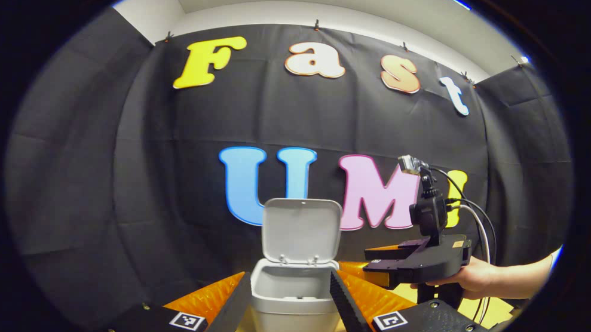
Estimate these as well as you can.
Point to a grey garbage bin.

(x=294, y=319)

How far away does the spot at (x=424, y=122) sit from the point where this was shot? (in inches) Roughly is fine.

Approximately 26 inches

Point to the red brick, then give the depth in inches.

There isn't a red brick in this view.

